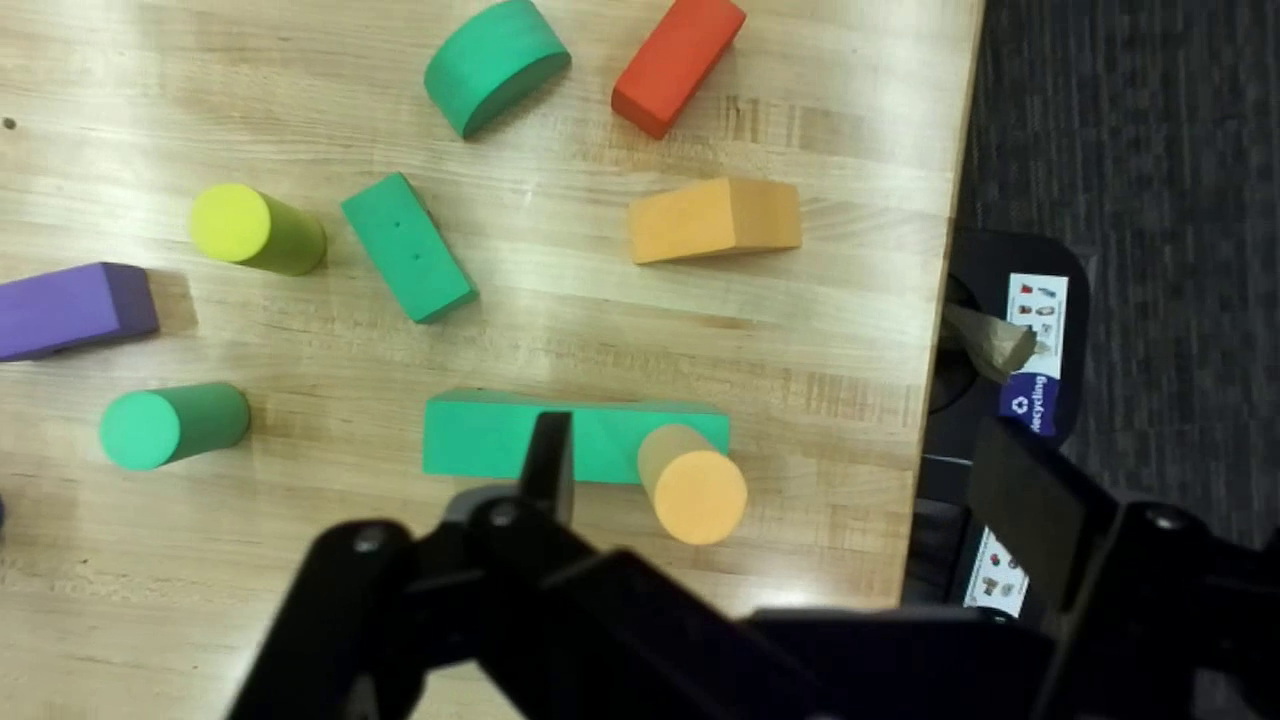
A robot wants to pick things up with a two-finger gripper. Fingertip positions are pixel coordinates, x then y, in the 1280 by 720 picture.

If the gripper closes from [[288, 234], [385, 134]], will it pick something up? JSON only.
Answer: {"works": false, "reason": "misses"}

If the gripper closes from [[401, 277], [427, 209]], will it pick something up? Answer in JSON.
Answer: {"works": false, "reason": "too_narrow"}

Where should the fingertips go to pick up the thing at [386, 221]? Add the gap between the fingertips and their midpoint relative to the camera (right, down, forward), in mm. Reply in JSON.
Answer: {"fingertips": [[372, 280], [463, 228]], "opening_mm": 60, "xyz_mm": [-127, -61, 420]}

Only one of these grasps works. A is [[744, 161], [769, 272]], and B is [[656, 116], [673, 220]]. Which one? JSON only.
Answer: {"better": "A", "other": "finger_hits_object"}

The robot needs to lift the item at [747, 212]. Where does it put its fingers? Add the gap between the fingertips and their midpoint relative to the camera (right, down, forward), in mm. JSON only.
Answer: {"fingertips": [[718, 169], [728, 272]], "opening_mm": 59, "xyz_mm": [48, -79, 419]}

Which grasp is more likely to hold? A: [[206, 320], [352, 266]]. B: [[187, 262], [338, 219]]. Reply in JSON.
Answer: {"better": "B", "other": "slips"}

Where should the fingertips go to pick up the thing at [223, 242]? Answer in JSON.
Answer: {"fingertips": [[243, 286], [276, 178]]}

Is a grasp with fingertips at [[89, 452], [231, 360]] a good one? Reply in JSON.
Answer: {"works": true}

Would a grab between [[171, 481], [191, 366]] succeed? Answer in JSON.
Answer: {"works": true}

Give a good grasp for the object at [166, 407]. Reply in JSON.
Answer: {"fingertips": [[161, 368], [188, 478]]}

